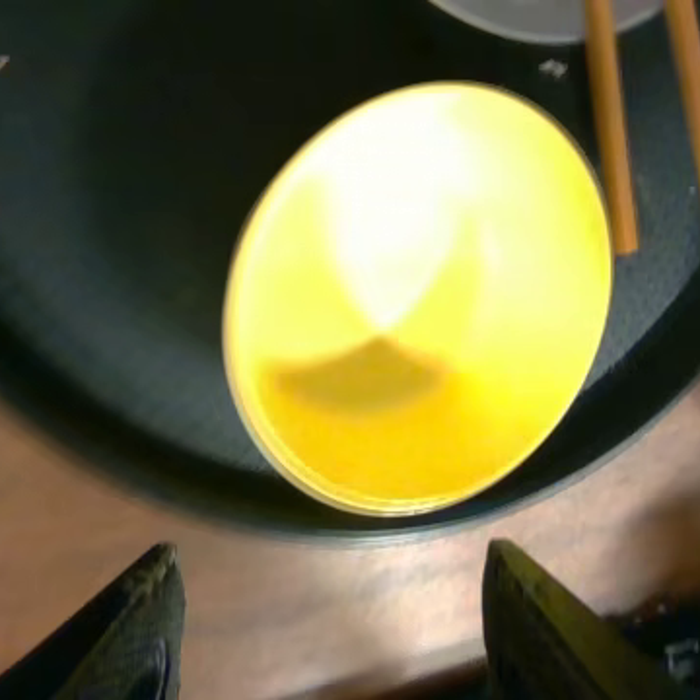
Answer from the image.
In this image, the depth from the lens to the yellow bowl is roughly 8.5in.
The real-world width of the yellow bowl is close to 4.8in.
